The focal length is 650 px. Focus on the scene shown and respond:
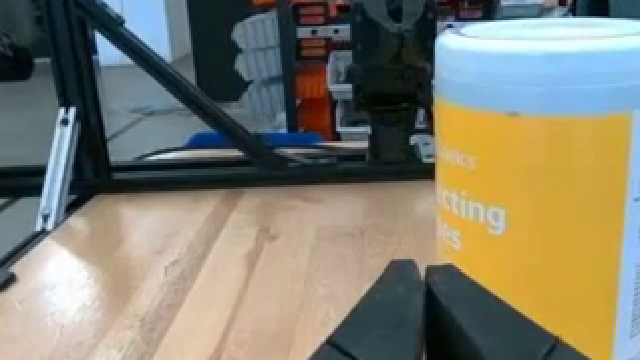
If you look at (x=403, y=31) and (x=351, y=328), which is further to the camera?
(x=403, y=31)

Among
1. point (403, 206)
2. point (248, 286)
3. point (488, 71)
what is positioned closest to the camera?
point (488, 71)

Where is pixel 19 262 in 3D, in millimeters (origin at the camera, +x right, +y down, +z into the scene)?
(-283, 78, 631)

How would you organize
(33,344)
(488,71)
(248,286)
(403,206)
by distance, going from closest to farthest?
(488,71) → (33,344) → (248,286) → (403,206)

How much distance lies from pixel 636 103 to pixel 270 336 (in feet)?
1.004

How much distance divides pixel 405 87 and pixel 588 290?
46.4 centimetres

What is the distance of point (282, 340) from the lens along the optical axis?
0.463 meters

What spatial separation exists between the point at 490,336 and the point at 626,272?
0.230 m

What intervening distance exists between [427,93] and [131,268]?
36.0 centimetres

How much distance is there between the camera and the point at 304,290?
0.533 meters

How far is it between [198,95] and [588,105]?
0.576 metres

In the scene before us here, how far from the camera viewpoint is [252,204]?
73.8 centimetres

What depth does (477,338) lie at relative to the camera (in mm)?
75

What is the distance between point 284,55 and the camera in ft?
8.689

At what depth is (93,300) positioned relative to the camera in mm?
542

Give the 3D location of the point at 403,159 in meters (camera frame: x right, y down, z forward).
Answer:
(0.099, -0.024, 0.765)

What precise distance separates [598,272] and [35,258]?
53.1 cm

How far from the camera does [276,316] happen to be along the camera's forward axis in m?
0.498

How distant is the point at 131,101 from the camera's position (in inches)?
149.13

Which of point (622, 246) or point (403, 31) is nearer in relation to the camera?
point (622, 246)

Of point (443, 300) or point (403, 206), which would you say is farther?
point (403, 206)

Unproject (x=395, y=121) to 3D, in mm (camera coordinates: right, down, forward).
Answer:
(87, -66, 741)

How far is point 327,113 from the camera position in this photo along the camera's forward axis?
267.5 centimetres
